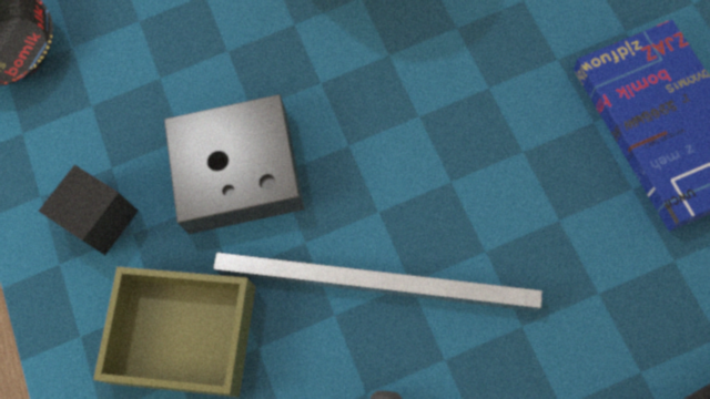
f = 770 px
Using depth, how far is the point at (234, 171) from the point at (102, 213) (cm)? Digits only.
7.7
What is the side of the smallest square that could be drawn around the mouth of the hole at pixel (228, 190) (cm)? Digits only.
0.7
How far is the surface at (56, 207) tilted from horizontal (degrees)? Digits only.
0
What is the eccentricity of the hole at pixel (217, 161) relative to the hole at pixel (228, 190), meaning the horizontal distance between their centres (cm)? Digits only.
2.0
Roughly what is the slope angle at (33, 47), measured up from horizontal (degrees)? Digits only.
0
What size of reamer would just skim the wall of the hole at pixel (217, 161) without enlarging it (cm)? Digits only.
1.3
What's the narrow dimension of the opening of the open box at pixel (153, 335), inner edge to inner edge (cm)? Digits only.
5.5
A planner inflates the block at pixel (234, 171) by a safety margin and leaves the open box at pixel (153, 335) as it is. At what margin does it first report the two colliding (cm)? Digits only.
2.8
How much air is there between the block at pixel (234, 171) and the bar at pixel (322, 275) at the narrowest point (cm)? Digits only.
1.9
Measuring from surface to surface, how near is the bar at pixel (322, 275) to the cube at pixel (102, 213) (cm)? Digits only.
6.1
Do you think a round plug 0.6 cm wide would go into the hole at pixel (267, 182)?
Yes
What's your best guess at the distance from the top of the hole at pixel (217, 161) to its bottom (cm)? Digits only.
1.4
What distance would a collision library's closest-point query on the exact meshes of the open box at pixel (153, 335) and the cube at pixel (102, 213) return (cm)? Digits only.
2.1
